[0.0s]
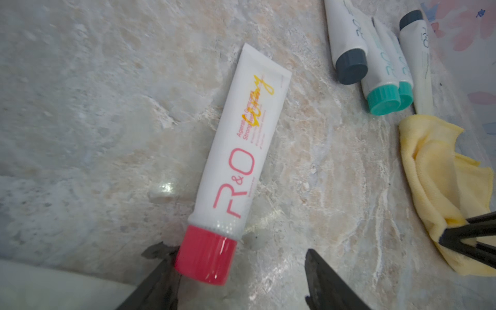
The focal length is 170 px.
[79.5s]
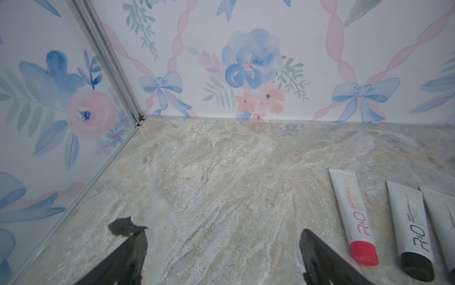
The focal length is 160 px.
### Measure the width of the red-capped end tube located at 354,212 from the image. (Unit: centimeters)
3.9 cm

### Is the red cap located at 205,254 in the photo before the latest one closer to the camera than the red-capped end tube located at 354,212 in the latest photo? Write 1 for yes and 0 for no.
1

